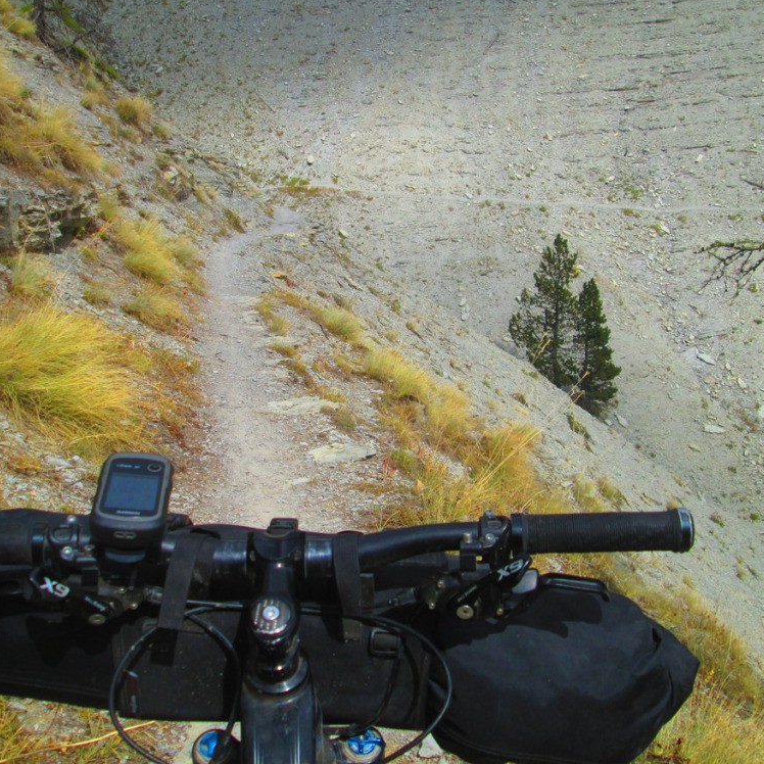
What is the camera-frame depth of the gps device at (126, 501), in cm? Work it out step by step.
Edges: (130, 453), (130, 549)
Physical size parallel to the image plane: about 18.2 cm
Size in pixels = 549 - 453 = 96 px
Focal length: about 680 px
Depth = focal length * physical size / size in pixels = 680 * 18.2 / 96 = 128.9 cm
